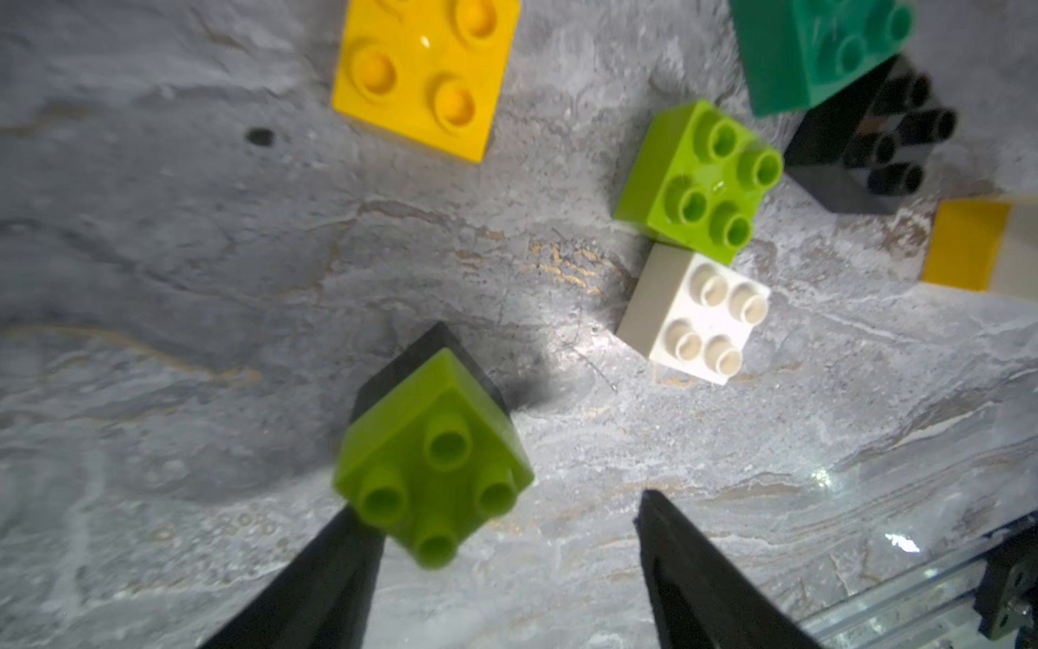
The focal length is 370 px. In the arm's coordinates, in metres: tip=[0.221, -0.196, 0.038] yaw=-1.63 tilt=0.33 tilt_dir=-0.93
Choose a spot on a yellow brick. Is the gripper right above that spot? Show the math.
Yellow brick: pixel (423, 57)
Going straight down, the gripper lands at: (489, 444)
Error right in the image ≈ -0.015 m
Error up in the image ≈ 0.100 m
Image right, in the arm's axes = (cos(yaw), sin(yaw)) = (cos(-1.63), sin(-1.63)) = (-0.059, -0.998)
Image up, in the arm's axes = (-sin(yaw), cos(yaw)) = (0.998, -0.059)
Move = error right × image right + error up × image up = -0.015 × (-0.059, -0.998) + 0.100 × (0.998, -0.059) = (0.101, 0.009) m
Target = tip + move = (0.221, -0.196) + (0.101, 0.009) = (0.322, -0.187) m
Length of the move = √(0.101² + 0.009²) = 0.101 m
Lined up (within 0.02 m)? 0.101 ≥ 0.02, so no
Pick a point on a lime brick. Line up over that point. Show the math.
Lime brick: pixel (704, 172)
Going straight down, the gripper lands at: (489, 444)
Error right in the image ≈ 0.055 m
Error up in the image ≈ 0.081 m
Image right, in the arm's axes = (cos(yaw), sin(yaw)) = (cos(-1.63), sin(-1.63)) = (-0.059, -0.998)
Image up, in the arm's axes = (-sin(yaw), cos(yaw)) = (0.998, -0.059)
Move = error right × image right + error up × image up = 0.055 × (-0.059, -0.998) + 0.081 × (0.998, -0.059) = (0.078, -0.060) m
Target = tip + move = (0.221, -0.196) + (0.078, -0.060) = (0.299, -0.256) m
Length of the move = √(0.078² + (-0.060)²) = 0.098 m
Already lined up (within 0.02 m)? 0.098 ≥ 0.02, so no
